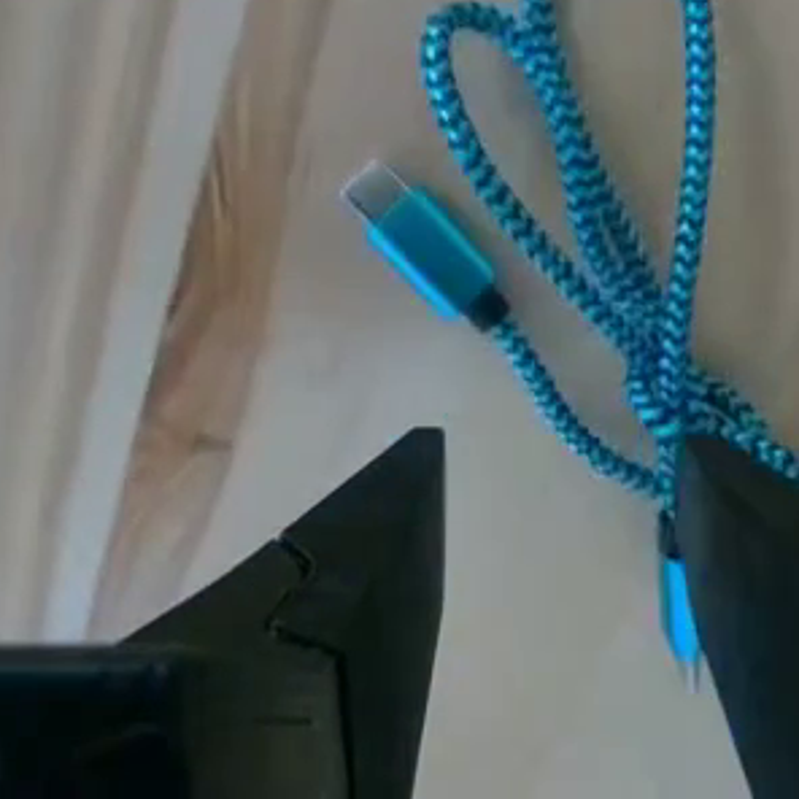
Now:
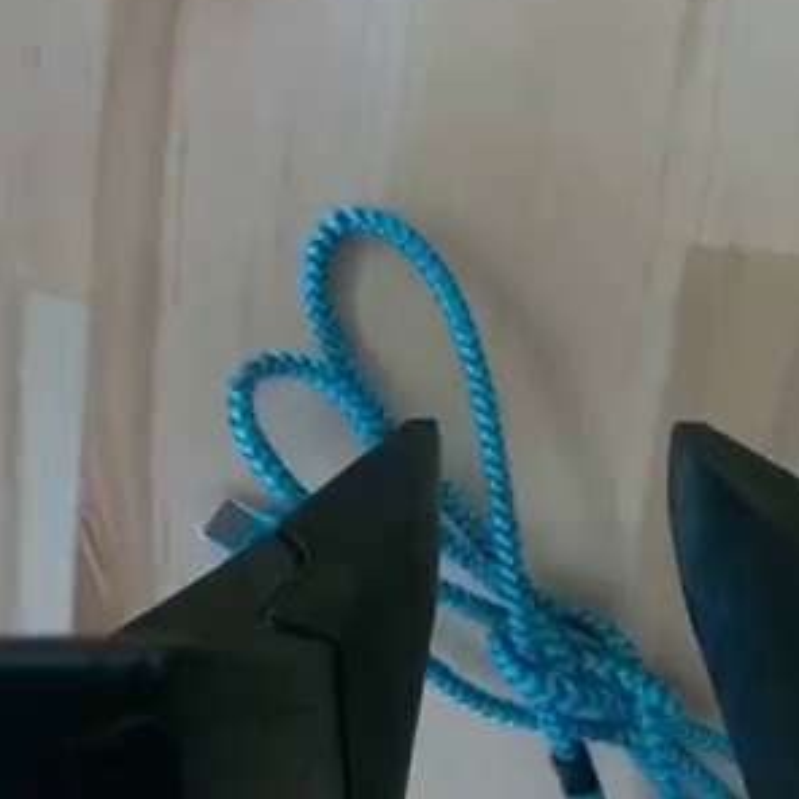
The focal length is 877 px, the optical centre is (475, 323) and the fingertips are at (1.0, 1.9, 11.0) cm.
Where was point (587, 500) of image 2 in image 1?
[759, 271]
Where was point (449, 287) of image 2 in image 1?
out of view
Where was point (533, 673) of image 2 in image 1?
[674, 418]
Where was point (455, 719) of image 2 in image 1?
[572, 469]
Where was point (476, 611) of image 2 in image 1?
[628, 344]
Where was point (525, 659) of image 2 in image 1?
[667, 405]
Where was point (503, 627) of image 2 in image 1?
[650, 370]
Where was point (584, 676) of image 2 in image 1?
[718, 437]
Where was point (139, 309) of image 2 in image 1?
out of view
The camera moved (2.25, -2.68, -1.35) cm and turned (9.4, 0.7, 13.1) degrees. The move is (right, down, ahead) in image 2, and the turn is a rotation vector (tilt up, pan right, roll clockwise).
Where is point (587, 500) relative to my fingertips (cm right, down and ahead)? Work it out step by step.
Match in image 1: (759, 271)
Lens distortion: small
Without the rotation = (759, 271) rotated by (-9.4, -0.7, -13.1) degrees = (744, 352)
Shift in x = 744 − 587 = 157 px
Pixels from centre = 744 − 475 = 269 px
Depth = (focal length × move right − pixels from centre × move ahead) ÷ shift = (877 × 2.25 − 269 × (-1.35)) ÷ 157 = (1973.25 − (-363.15)) ÷ 157 = 2336.4 ÷ 157 = 14.9 cm
Right of the camera = (x − centre x) × depth ÷ focal length = (587 − 475) × 14.9 ÷ 877 = 1.9 cm
Down from the camera = (y − centre y) × depth ÷ focal length = (500 − 323) × 14.9 ÷ 877 = 3.0 cm
From the fingertips = (right, down, depth) − fingertips = (1.9, 3.0, 14.9) − (1.0, 1.9, 11.0) = (0.9, 1.1, 3.9) cm
Between the fingers? no
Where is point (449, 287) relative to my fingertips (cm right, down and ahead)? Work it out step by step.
Match in image 1: out of view, so can't triangulate
Estimated depth ≈ 13.4 cm
Right of the camera = (x − centre x) × depth ÷ focal length = (449 − 475) × 13.4 ÷ 877 = -0.4 cm
Down from the camera = (y − centre y) × depth ÷ focal length = (287 − 323) × 13.4 ÷ 877 = -0.6 cm
From the fingertips = (right, down, depth) − fingertips = (-0.4, -0.6, 13.4) − (1.0, 1.9, 11.0) = (-1.4, -2.5, 2.4) cm
Between the fingers? no
